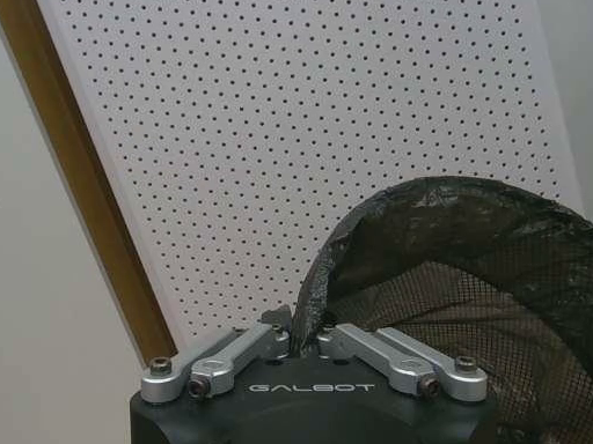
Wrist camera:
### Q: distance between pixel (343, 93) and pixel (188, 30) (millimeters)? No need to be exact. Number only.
189

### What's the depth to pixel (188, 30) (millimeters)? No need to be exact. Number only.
504

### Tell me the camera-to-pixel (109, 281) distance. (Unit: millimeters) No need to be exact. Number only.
609

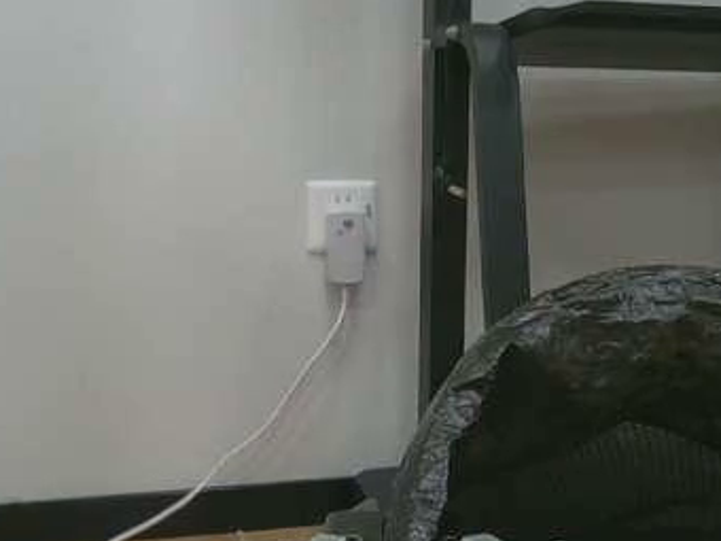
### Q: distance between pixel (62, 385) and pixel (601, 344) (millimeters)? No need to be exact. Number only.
850

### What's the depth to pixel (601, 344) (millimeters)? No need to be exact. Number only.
220

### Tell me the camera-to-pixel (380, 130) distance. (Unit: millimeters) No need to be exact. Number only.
999

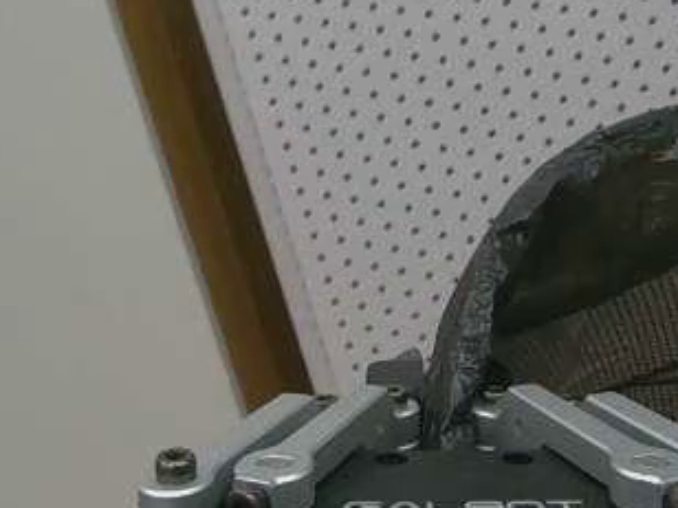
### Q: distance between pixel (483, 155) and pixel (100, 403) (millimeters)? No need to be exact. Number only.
353

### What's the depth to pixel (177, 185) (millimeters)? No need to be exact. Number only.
659

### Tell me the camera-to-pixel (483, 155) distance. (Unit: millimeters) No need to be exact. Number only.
579

